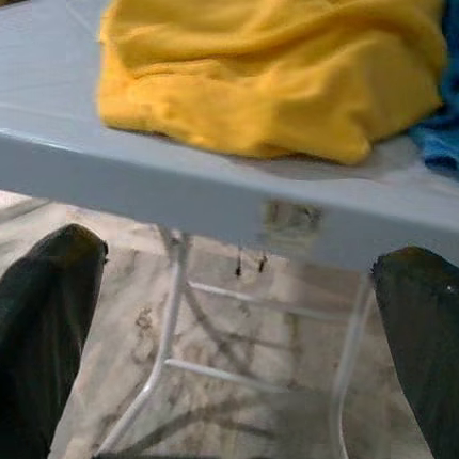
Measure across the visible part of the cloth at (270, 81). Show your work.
Physical size ≈ 22.2 cm
Edge pixels: (99, 81), (437, 81)
Size in pixels = 437 - 99 = 338 px
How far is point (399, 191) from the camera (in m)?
0.24
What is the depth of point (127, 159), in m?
0.23
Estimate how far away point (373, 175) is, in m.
0.24
